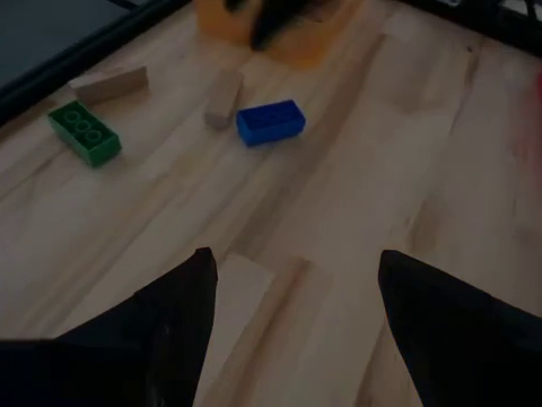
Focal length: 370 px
How far is the blue block located at (x=270, y=120) from where the picture was taken?

Approx. 36.3 cm

distance from the blue block located at (x=270, y=120) to the spot at (x=254, y=265)?

Approx. 14.7 cm

Using depth, how far is the green block located at (x=85, y=133) from the spot at (x=297, y=144)?

Approx. 20.3 cm

For this image, determine the depth of the spot at (x=197, y=374).

Approx. 8.7 cm

From this vantage point, how far off is the green block located at (x=85, y=133)?

Approx. 32.7 cm

